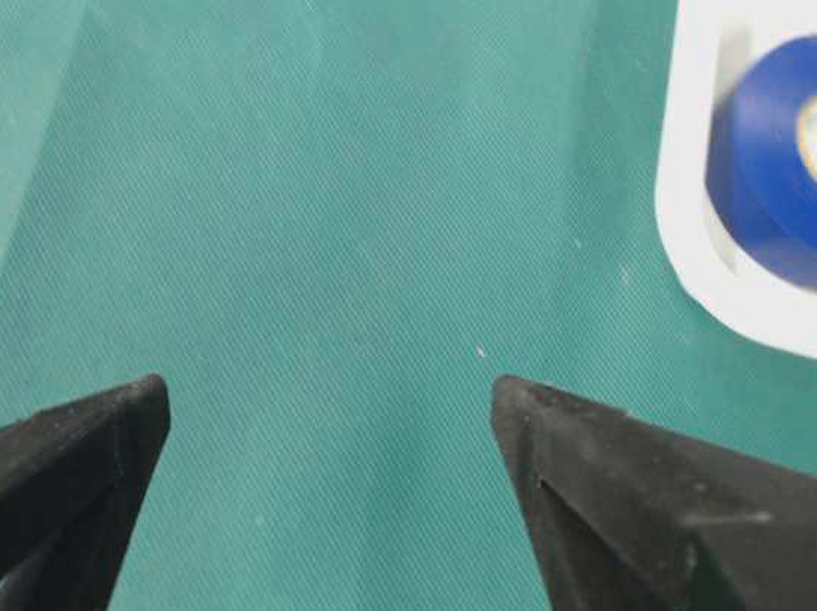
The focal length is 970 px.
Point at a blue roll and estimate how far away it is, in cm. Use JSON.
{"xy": [773, 156], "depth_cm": 26.8}
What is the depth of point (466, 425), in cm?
25.3
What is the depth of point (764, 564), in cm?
7.9
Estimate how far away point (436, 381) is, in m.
0.255
